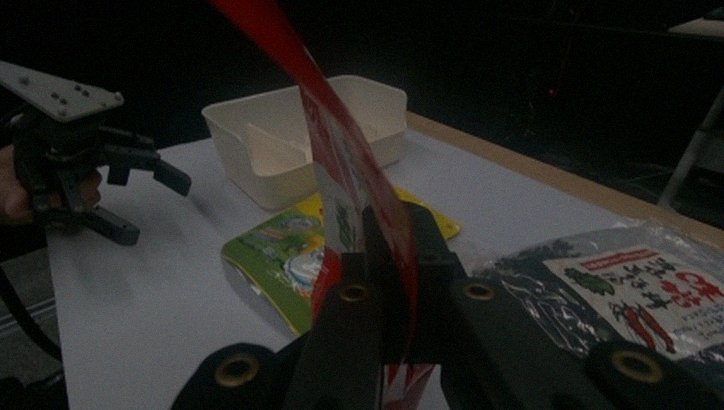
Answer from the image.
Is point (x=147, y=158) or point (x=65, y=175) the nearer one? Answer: Point (x=65, y=175)
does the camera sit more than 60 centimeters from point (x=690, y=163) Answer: Yes
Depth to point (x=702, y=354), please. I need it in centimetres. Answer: 23.9 centimeters
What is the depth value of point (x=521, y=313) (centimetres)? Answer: 6.4 centimeters
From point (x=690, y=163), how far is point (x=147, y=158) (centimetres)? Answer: 171.1 centimeters
